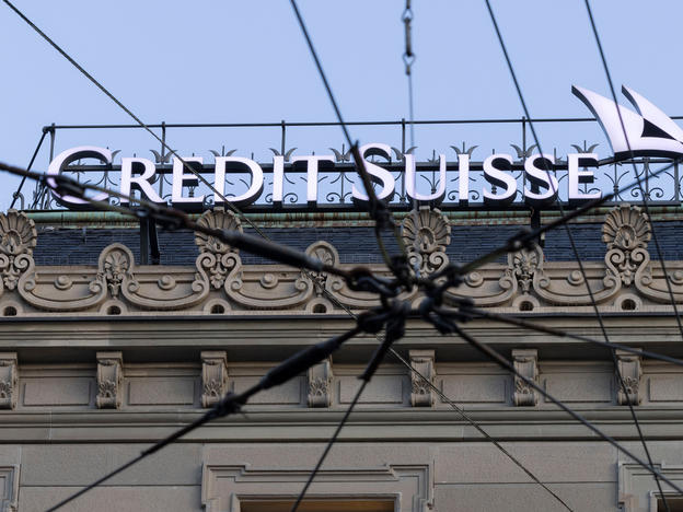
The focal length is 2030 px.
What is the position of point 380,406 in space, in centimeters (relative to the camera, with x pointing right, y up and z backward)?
(47, -181, -2449)

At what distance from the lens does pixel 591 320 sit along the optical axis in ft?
80.0

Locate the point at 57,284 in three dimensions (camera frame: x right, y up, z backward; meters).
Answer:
(-3.51, -0.36, -25.14)

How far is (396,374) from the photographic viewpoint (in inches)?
972

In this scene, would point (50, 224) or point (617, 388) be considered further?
point (50, 224)

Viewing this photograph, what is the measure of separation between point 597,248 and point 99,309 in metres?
8.01

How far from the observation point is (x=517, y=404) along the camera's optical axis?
956 inches

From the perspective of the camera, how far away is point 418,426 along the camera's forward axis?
24333 mm

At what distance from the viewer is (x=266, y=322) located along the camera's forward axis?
24.6 m

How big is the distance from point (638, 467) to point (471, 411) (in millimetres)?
2088

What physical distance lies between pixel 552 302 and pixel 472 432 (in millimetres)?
1901

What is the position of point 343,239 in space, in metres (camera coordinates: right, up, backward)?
(0.02, 0.25, -30.45)

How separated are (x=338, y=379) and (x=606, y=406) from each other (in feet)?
10.6

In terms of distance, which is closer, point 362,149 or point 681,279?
point 681,279

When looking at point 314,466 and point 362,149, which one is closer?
point 314,466

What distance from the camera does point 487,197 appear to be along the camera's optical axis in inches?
1233

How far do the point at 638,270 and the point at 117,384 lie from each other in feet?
21.3

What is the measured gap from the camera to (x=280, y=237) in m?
30.8

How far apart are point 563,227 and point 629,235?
17.4 ft

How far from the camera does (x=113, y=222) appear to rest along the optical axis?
33076mm

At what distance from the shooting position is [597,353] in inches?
965
